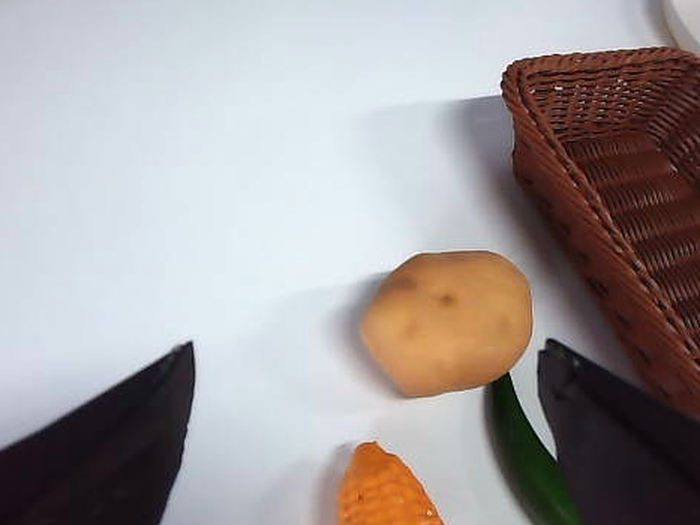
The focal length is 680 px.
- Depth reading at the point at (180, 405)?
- The camera is 4.8 inches from the point at (180, 405).
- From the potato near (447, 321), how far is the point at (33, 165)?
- Looks like 8.5 inches.
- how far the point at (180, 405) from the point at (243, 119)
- Close to 11.8 inches.
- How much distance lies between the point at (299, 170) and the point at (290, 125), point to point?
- ~1.3 inches
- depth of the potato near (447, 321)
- Its depth is about 11.5 inches.
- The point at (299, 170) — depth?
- The camera is 15.4 inches from the point at (299, 170).
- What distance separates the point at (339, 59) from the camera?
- About 17.8 inches from the camera.
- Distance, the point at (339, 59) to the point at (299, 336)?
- Around 8.2 inches, point to point.
